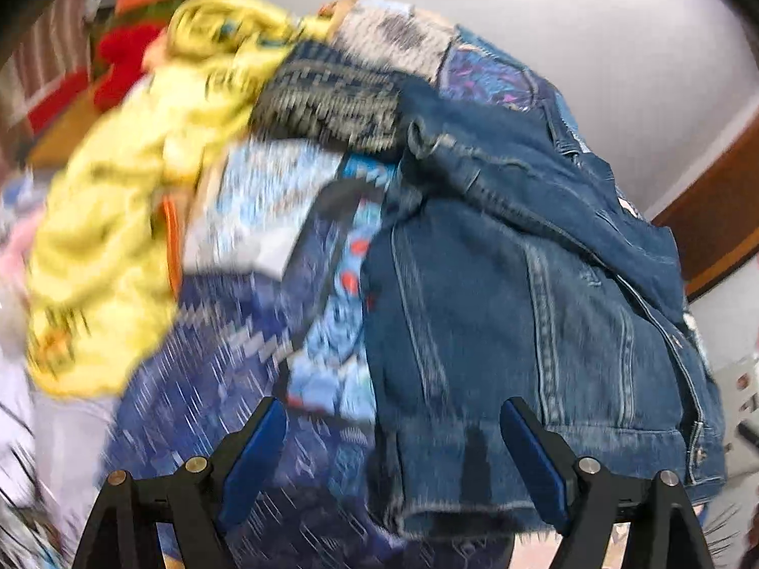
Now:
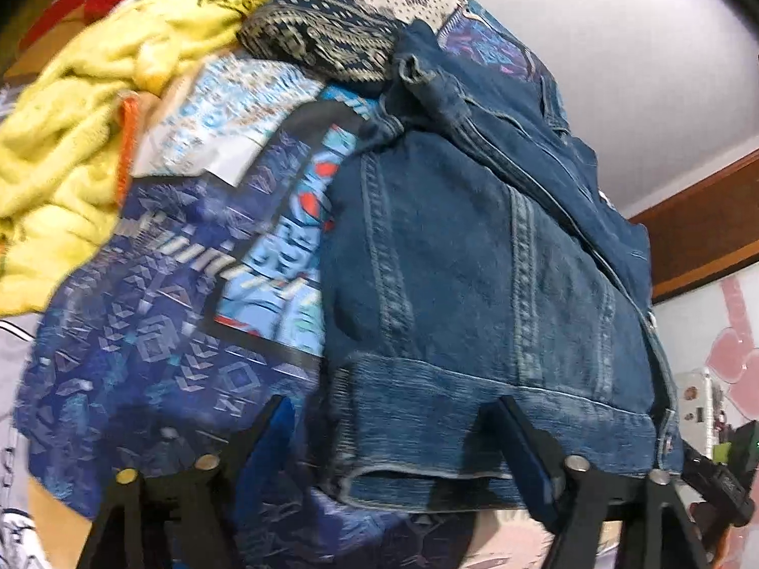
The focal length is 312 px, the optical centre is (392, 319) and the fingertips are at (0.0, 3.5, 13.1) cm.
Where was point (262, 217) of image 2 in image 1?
[310, 300]
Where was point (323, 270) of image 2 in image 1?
[369, 346]
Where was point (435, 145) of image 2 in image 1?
[452, 210]
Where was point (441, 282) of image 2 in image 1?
[470, 345]
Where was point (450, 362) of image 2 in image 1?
[482, 416]
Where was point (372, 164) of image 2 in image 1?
[401, 239]
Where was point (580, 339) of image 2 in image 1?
[600, 375]
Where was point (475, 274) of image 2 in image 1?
[500, 333]
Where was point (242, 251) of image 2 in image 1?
[300, 337]
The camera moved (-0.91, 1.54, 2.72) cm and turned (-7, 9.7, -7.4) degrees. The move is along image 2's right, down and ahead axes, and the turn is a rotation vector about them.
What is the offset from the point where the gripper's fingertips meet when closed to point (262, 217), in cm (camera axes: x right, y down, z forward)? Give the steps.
In image 1: (310, 300)
Lens distortion: too large to triangulate
Depth by eye ≈ 16.2 cm
Right of the camera ≈ -7.5 cm
Down from the camera ≈ -5.9 cm
Offset = (right, down, depth) - fingertips = (-7.5, -5.9, 16.2) - (0.0, 3.5, 13.1) = (-7.5, -9.4, 3.1) cm
Between the fingers? no
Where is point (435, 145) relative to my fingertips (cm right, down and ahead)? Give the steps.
In image 1: (452, 210)
Lens distortion: too large to triangulate
Depth by eye ≈ 18.0 cm
Right of the camera ≈ 2.8 cm
Down from the camera ≈ -11.4 cm
Offset = (right, down, depth) - fingertips = (2.8, -11.4, 18.0) - (0.0, 3.5, 13.1) = (2.8, -14.9, 4.9) cm
Between the fingers? no
